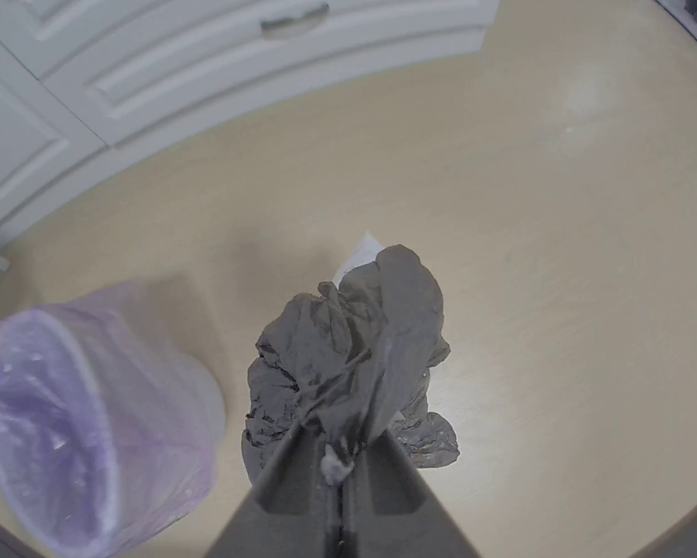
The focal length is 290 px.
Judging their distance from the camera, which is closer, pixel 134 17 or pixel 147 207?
pixel 134 17

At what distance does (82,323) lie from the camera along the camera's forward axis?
0.605ft

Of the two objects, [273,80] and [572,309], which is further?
[273,80]

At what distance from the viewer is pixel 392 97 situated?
48.3cm

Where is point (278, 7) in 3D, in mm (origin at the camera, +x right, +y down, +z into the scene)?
(-97, -389, 305)

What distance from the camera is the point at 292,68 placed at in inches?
16.89

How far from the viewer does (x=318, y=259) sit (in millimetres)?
422

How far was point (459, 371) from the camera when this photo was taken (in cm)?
37.8

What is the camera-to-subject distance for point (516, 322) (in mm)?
387

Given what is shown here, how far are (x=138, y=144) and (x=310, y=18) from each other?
1.304ft

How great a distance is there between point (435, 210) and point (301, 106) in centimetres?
32.0

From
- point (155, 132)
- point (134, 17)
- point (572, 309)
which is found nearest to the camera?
point (134, 17)

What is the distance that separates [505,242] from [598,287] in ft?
0.61

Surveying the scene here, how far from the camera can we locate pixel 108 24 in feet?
0.71

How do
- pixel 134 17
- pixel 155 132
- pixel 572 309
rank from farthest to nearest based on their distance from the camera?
pixel 155 132, pixel 572 309, pixel 134 17

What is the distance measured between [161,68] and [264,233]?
0.31 meters

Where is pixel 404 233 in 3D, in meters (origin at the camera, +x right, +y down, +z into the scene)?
(0.084, -0.067, 0.423)

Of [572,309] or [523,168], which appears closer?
[572,309]

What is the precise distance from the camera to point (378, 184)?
443 mm

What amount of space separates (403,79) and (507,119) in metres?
0.22

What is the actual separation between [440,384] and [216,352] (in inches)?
12.62

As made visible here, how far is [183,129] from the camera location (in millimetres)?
462

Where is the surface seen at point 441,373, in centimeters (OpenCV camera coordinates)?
(12.7, 12.8, 38.0)
